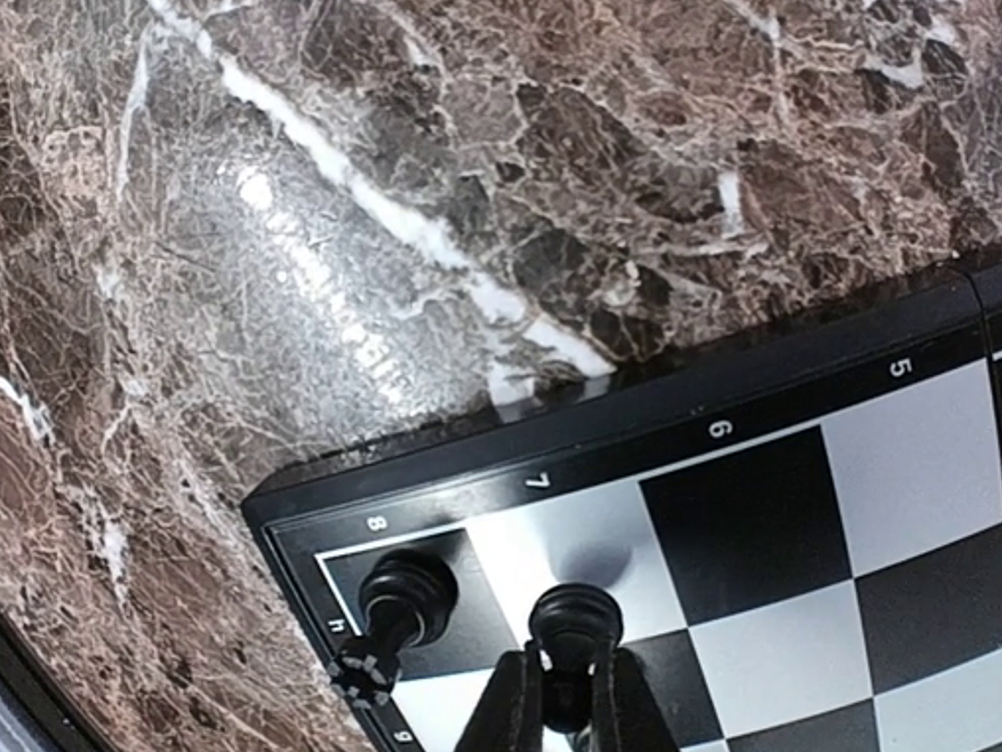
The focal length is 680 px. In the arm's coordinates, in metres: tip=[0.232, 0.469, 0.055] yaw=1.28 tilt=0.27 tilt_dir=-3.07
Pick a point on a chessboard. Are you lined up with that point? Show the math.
Chessboard: at (908, 573)
Going straight down, the gripper lands at: (565, 677)
Gap right in the image ≈ 0.061 m
Gap up in the image ≈ 0.006 m
Image right, in the arm's axes = (cos(yaw), sin(yaw)) = (cos(1.28), sin(1.28)) = (0.287, 0.958)
Image up, in the arm's axes = (-sin(yaw), cos(yaw)) = (-0.958, 0.287)
Move = gap right × image right + gap up × image up = 0.061 × (0.287, 0.958) + 0.006 × (-0.958, 0.287) = (0.012, 0.060) m
New position = tip + move = (0.232, 0.469) + (0.012, 0.060) = (0.244, 0.529) m
Length of the move = √(0.012² + 0.060²) = 0.061 m
Lined up (within 0.02 m)? 0.061 ≥ 0.02, so no
